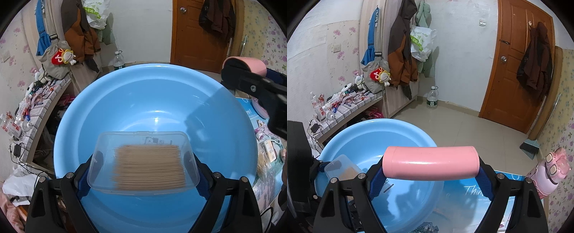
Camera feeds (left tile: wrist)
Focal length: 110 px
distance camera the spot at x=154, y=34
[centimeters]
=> 105.9 cm.
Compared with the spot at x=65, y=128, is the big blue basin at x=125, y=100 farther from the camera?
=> Yes
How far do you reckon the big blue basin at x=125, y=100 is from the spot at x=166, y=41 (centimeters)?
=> I get 139.9 cm.
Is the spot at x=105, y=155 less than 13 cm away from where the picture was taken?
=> Yes
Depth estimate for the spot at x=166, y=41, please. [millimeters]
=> Approximately 1130 mm.
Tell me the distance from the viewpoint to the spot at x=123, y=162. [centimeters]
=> It's about 8.7 cm away.
